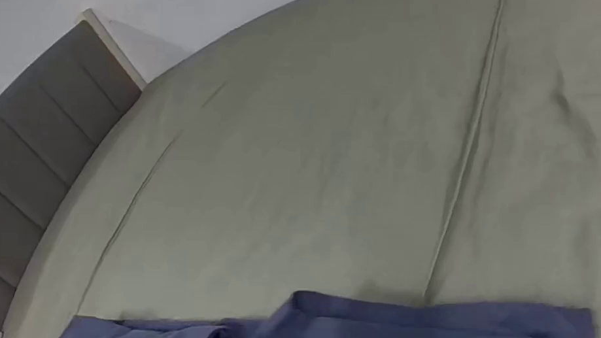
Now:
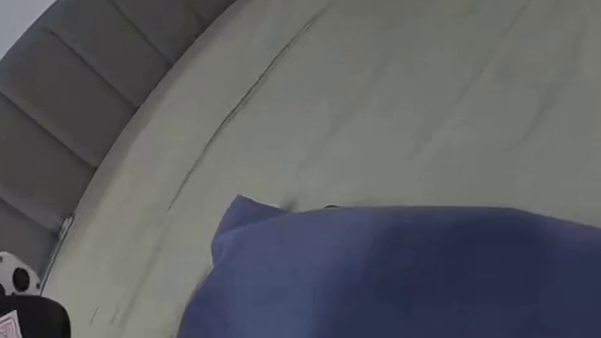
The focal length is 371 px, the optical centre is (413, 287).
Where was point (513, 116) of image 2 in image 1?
[254, 232]
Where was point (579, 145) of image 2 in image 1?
[284, 244]
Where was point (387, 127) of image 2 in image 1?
[192, 250]
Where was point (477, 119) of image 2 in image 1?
[236, 238]
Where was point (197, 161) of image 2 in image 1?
[91, 282]
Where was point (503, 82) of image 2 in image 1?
[255, 206]
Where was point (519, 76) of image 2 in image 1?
[265, 199]
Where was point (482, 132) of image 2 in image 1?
[237, 247]
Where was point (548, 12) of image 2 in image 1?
[298, 137]
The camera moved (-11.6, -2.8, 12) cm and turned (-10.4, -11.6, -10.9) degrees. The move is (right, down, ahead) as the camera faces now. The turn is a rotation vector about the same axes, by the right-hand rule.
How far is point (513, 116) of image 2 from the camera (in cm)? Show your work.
Same point in image 1: (254, 232)
Lens distortion: too large to triangulate
Depth ≈ 18.9 cm
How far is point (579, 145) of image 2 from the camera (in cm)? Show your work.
Same point in image 1: (284, 244)
Lens distortion: too large to triangulate
Depth ≈ 16.6 cm
